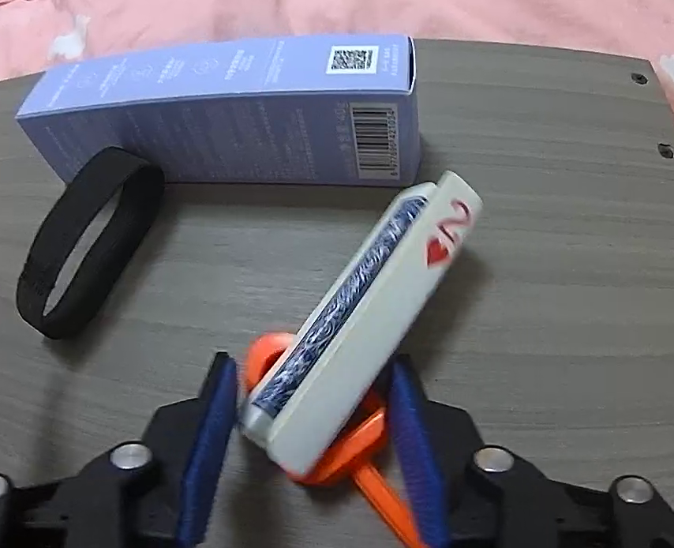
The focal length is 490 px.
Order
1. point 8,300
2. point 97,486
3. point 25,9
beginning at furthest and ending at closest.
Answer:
point 25,9, point 8,300, point 97,486

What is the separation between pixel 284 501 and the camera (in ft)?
0.40

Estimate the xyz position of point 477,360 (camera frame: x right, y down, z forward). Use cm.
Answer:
(4.0, 2.5, 13.4)

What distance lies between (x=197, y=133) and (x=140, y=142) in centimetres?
2.5

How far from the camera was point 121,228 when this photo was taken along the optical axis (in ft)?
0.53

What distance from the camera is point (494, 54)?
7.71 inches

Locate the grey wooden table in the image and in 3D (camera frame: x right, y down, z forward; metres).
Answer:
[548,229], at (0.071, -0.014, 0.152)

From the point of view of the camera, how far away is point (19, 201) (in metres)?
0.19

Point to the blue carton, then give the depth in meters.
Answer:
[233, 118], 0.146 meters

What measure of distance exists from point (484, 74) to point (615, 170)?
7.0cm

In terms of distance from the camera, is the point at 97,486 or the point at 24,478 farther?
the point at 24,478

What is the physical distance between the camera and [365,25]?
0.34 metres

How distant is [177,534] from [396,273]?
0.258ft

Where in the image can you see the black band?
(91, 253)

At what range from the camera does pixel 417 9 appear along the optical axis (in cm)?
33.3

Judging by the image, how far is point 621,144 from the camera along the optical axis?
165mm

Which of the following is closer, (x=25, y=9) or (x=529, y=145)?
(x=529, y=145)

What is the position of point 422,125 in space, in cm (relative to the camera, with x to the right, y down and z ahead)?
(3.3, -5.7, 17.9)

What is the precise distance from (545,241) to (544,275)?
0.041ft

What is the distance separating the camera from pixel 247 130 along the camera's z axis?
15.0 centimetres
